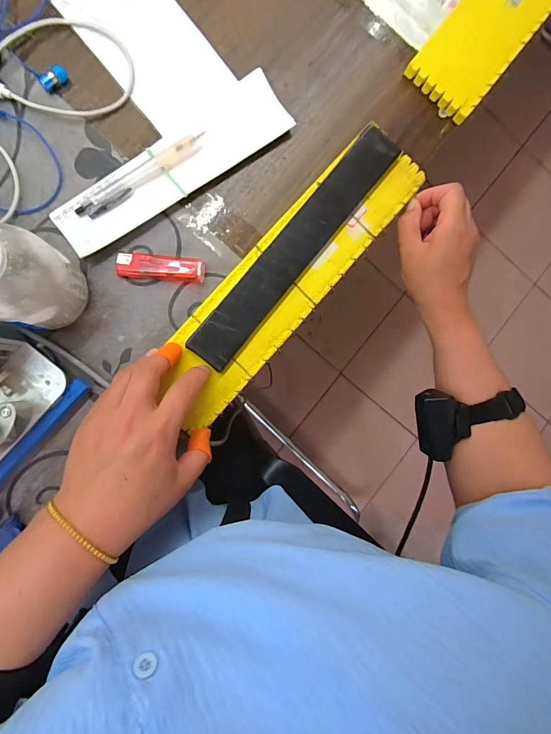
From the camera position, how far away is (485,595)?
0.718 ft

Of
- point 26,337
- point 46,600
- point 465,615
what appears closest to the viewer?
point 465,615

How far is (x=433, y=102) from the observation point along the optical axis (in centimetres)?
39.5

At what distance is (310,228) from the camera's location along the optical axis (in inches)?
13.99

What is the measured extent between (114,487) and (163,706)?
0.418ft

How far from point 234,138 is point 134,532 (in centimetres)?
35.7

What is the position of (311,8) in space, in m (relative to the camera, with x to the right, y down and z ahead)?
(0.037, -0.369, 0.380)

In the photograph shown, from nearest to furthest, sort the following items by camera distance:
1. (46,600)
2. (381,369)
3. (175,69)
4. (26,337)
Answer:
(46,600) < (26,337) < (175,69) < (381,369)

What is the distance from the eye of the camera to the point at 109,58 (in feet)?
1.143

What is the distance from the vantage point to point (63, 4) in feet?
1.129

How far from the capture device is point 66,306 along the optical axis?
0.300m

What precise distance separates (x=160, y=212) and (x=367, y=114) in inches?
9.53

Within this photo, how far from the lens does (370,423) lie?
1.041m

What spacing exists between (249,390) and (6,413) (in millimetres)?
726

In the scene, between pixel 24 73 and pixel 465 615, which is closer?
pixel 465 615

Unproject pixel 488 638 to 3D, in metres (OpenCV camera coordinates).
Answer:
(0.116, 0.148, 0.200)

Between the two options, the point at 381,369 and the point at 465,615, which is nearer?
the point at 465,615

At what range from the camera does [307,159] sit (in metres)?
0.376

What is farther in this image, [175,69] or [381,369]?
[381,369]

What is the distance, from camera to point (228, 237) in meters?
0.365

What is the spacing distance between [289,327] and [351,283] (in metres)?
0.710

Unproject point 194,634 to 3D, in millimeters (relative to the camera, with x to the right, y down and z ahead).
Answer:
(-48, 160, 222)

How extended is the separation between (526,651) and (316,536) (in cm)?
13.3
